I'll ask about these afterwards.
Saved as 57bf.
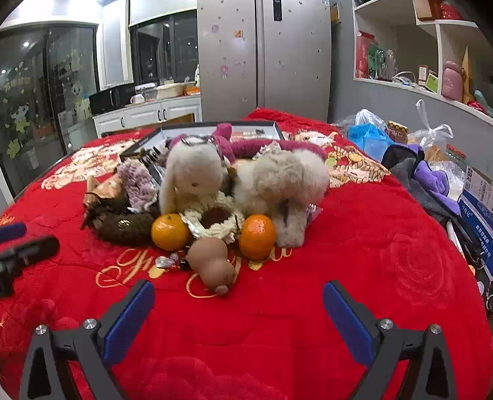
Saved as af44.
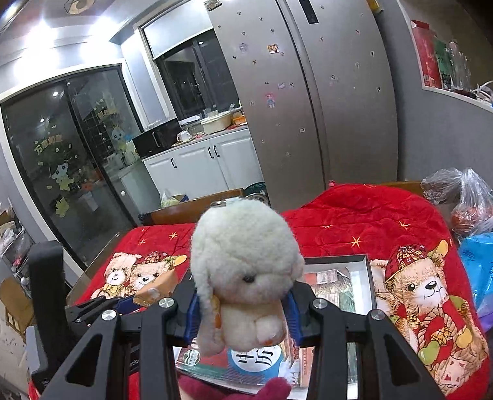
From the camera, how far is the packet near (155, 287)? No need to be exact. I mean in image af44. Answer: 0.17 m
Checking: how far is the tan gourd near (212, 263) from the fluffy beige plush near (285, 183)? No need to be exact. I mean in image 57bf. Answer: 0.09 m
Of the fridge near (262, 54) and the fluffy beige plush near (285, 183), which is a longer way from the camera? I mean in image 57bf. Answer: the fridge
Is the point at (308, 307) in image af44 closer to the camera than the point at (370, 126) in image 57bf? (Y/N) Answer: Y
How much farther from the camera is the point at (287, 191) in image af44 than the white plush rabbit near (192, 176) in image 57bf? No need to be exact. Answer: 1.11 m
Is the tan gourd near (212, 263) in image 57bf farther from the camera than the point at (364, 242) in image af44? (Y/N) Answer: N
